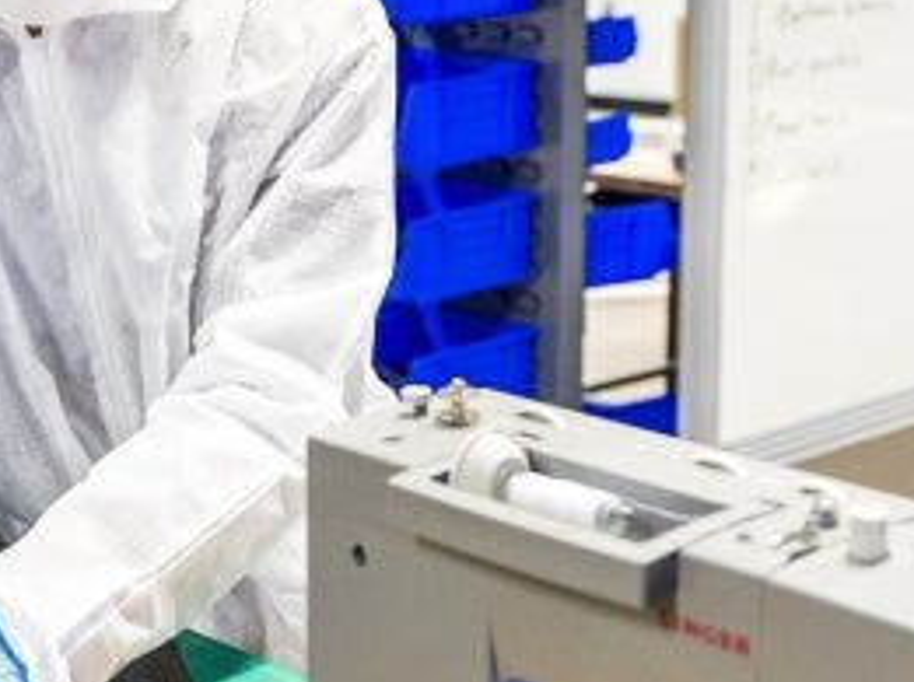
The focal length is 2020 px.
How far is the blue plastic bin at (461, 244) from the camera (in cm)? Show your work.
Endpoints: (398, 244), (533, 244)
Actual size ≈ 19.7 cm
Size in pixels = 533 − 398 = 135 px
Distance = focal length × actual size / size in pixels = 2020 × 19.7 / 135 = 294.8 cm
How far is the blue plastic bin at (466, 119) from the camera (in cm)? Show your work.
Endpoints: (397, 111), (536, 111)
Actual size ≈ 20.0 cm
Size in pixels = 536 − 397 = 139 px
Distance = focal length × actual size / size in pixels = 2020 × 20.0 / 139 = 290.6 cm
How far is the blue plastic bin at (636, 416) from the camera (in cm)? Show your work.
Endpoints: (585, 408), (676, 406)
Actual size ≈ 14.5 cm
Size in pixels = √((676 − 585)² + (408 − 406)²) = 91 px
Distance = focal length × actual size / size in pixels = 2020 × 14.5 / 91 = 321.9 cm
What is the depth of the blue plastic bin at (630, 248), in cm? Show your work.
Endpoints: (584, 241), (676, 241)
Actual size ≈ 14.2 cm
Size in pixels = 676 − 584 = 92 px
Distance = focal length × actual size / size in pixels = 2020 × 14.2 / 92 = 311.8 cm
